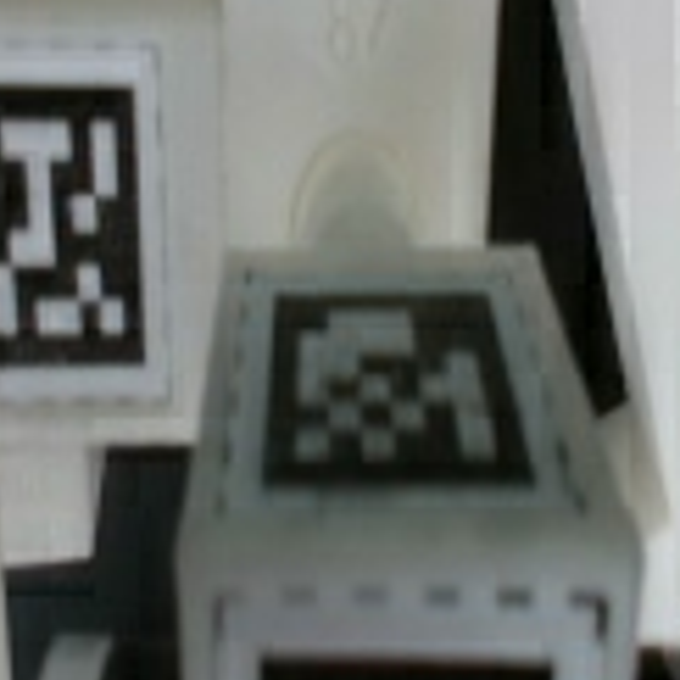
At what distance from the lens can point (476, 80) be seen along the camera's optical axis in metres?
0.098

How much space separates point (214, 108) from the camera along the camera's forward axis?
9.8 centimetres

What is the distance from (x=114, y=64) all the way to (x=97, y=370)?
0.071 feet

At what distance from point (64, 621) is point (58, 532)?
0.050 metres

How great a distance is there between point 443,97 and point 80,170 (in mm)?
41

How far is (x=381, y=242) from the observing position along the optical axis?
0.098 m

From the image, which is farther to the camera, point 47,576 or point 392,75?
point 47,576

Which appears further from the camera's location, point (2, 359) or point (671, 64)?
point (671, 64)

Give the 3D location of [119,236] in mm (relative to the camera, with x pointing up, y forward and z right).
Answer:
(7, 102, -26)

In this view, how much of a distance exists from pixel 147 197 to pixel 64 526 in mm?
103

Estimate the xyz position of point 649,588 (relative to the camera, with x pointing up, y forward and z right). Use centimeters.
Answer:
(-3.1, 20.1, 6.9)

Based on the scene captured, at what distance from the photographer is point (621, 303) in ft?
0.637

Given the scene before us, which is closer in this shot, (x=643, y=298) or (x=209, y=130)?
(x=209, y=130)

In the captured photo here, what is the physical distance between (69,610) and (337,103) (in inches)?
6.47

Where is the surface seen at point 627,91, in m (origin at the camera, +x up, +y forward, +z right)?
(0.028, 0.173, 0.057)

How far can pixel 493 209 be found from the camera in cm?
20.9

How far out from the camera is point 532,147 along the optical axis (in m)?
0.204

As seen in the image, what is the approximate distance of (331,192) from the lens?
0.099 meters

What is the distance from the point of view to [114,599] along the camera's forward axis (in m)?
0.235

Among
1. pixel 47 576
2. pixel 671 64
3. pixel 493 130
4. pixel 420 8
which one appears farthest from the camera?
pixel 47 576

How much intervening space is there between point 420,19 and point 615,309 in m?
0.116

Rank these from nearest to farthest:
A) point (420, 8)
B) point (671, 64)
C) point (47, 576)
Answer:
point (420, 8) < point (671, 64) < point (47, 576)

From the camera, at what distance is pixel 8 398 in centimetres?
10.6
